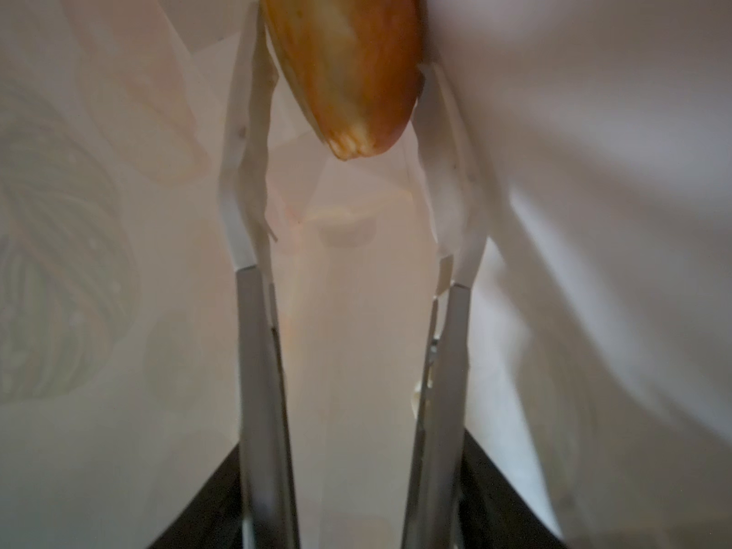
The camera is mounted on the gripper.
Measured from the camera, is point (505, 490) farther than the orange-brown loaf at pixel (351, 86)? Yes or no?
No
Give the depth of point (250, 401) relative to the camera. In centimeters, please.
I'd estimate 7.4 centimeters.
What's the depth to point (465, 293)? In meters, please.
Roughly 0.092 meters.
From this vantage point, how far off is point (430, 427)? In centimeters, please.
The camera is 7.9 centimeters from point (430, 427).
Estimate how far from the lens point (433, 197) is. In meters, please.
That's 0.119 meters.
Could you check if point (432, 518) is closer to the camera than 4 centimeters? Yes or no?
No
